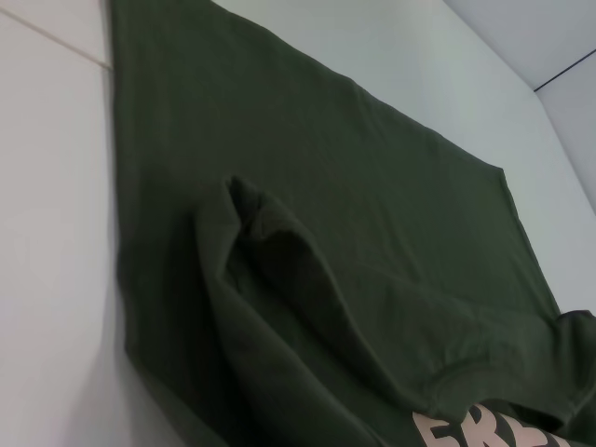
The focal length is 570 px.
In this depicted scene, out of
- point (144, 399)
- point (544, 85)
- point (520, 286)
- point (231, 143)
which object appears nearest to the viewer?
point (144, 399)

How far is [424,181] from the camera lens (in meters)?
0.53

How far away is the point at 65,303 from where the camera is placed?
0.23 meters

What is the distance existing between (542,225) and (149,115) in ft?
1.90

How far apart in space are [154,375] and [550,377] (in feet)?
1.31

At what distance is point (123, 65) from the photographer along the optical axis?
1.038 feet

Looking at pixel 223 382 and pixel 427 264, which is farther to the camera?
pixel 427 264

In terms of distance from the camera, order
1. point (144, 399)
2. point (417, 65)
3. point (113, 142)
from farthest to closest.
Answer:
1. point (417, 65)
2. point (113, 142)
3. point (144, 399)

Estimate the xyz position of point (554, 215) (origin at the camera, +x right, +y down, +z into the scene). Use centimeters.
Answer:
(36.3, -1.6, 79.1)

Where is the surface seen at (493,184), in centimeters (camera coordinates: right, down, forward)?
(23.2, -4.9, 65.6)

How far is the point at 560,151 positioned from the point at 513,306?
61.0cm

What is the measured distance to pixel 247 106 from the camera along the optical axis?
1.251 feet

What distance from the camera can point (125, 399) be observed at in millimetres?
222

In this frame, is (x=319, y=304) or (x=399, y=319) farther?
(x=399, y=319)

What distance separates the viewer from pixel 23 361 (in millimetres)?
203

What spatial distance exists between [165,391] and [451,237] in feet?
1.12

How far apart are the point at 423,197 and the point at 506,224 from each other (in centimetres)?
16.4

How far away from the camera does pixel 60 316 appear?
22.1cm

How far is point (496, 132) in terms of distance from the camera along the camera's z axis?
31.17 inches

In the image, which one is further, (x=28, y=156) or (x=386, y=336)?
(x=386, y=336)

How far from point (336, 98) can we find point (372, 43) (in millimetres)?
170

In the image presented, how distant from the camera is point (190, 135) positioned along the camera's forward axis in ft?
1.07

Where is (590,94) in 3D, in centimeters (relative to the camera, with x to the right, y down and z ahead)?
(55.3, -24.6, 105.9)
